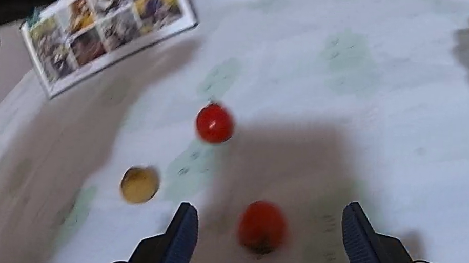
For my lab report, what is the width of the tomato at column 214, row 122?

Around 2.7 cm.

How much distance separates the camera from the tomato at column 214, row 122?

Around 22.5 cm.

